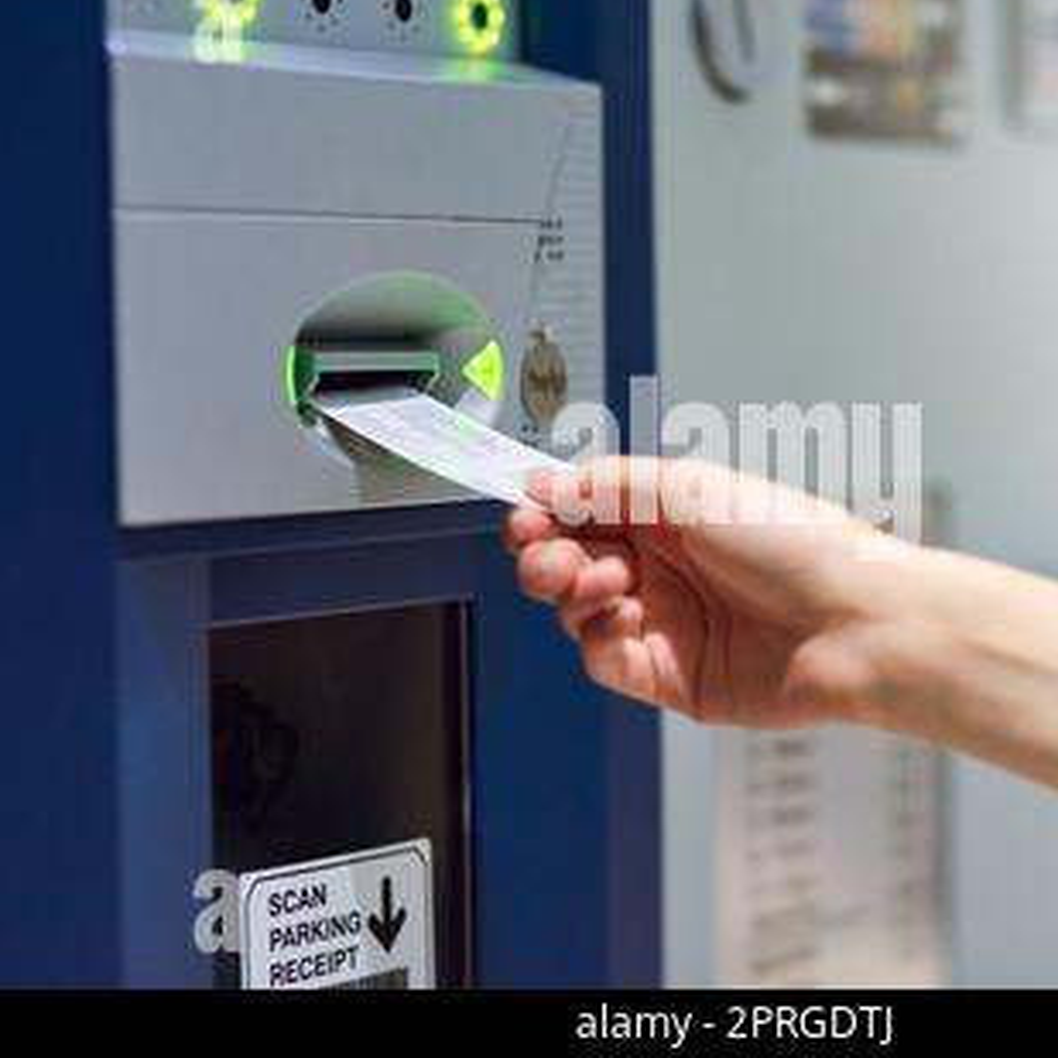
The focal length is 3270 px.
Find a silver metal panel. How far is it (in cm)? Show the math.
Pixel: (337, 135)
Opposite edges: (118, 121), (594, 131)
Size in pixels = √((594 − 118)² + (131 − 121)²) = 476 px
True size ≈ 17.8 cm
Distance from the camera = focal length × true size ÷ size in pixels = 3270 × 17.8 ÷ 476 = 122.3 cm
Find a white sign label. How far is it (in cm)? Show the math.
Pixel: (340, 922)
Opposite edges: (241, 943), (429, 909)
Size in pixels = √((429 − 241)² + (943 − 909)²) = 191 px
True size ≈ 7.5 cm
Distance from the camera = focal length × true size ÷ size in pixels = 3270 × 7.5 ÷ 191 = 128.4 cm
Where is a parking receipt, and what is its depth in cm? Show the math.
Pixel: (439, 443)
Opposite edges: (316, 398), (570, 470)
Size in pixels = √((570 − 316)² + (470 − 398)²) = 264 px
True size ≈ 10.0 cm
Distance from the camera = focal length × true size ÷ size in pixels = 3270 × 10.0 ÷ 264 = 123.9 cm
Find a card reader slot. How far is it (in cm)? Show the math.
Pixel: (361, 371)
Opposite edges: (292, 374), (439, 368)
Size in pixels = √((439 − 292)² + (374 − 368)²) = 147 px
True size ≈ 5.7 cm
Distance from the camera = focal length × true size ÷ size in pixels = 3270 × 5.7 ÷ 147 = 126.8 cm
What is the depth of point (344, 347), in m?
1.26
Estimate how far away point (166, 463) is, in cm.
118.2
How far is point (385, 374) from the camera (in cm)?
128.6
